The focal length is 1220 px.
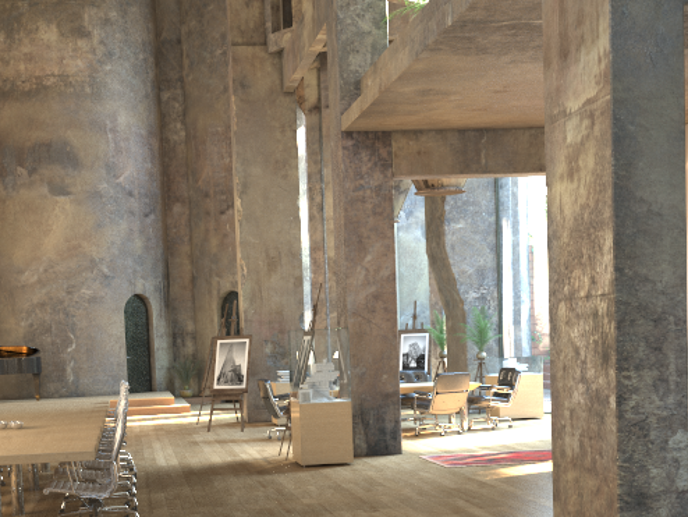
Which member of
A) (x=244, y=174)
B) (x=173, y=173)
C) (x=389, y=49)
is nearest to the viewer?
(x=389, y=49)

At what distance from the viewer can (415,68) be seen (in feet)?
38.0

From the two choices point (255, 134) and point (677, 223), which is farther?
point (255, 134)

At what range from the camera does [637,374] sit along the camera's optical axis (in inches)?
281

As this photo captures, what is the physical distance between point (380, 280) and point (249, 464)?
106 inches

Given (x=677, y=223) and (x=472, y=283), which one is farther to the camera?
(x=472, y=283)

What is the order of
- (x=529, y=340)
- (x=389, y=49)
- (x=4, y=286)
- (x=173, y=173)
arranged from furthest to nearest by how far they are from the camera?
(x=529, y=340) > (x=173, y=173) > (x=4, y=286) > (x=389, y=49)

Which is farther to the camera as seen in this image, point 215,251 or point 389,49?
point 215,251

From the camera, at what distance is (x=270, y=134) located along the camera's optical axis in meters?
21.7

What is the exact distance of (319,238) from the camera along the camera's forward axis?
2277cm

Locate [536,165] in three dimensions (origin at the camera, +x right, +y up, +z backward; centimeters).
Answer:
(232, 109, -1522)

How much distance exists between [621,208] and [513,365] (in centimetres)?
2279

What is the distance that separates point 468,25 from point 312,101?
13.0 m

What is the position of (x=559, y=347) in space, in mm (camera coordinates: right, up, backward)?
(1404, -587, -8053)

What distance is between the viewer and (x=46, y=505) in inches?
437

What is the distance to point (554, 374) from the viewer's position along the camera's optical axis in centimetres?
813

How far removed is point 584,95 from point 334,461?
6.97 meters

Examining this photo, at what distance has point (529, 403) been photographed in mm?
19609

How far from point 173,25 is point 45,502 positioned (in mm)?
20295

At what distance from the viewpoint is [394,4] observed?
18238 mm

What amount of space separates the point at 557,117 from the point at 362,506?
153 inches

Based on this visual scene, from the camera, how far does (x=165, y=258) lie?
29.3m

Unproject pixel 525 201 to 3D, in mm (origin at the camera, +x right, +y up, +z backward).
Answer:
(4864, 1469, -33681)
